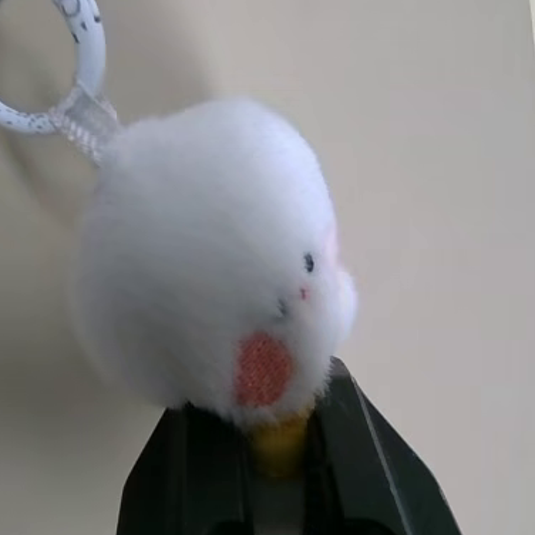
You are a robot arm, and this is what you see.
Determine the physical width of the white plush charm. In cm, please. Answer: roughly 3.6 centimetres
